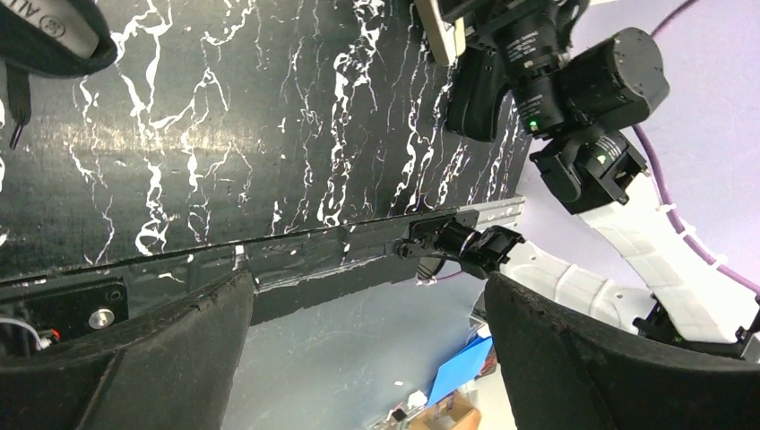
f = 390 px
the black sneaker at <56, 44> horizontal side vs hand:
Left.
